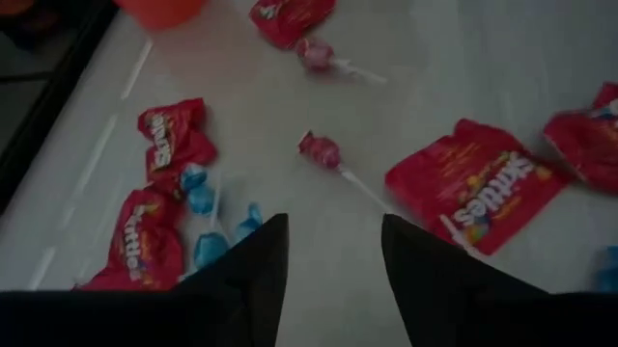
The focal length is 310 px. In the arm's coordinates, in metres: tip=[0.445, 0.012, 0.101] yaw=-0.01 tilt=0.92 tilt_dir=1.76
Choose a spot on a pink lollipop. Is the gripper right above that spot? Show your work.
Pink lollipop: at (321, 151)
Going straight down, the gripper lands at: (368, 286)
Offset right in the image ≈ -0.023 m
Offset up in the image ≈ 0.089 m
Image right, in the arm's axes = (cos(yaw), sin(yaw)) = (cos(-0.01), sin(-0.01)) = (1.000, -0.010)
Image up, in the arm's axes = (-sin(yaw), cos(yaw)) = (0.010, 1.000)
Move = offset right × image right + offset up × image up = -0.023 × (1.000, -0.010) + 0.089 × (0.010, 1.000) = (-0.022, 0.089) m
New position = tip + move = (0.445, 0.012) + (-0.022, 0.089) = (0.423, 0.101) m
Distance to move = √((-0.022)² + 0.089²) = 0.092 m
Lined up (within 0.02 m)? 0.092 ≥ 0.02, so no
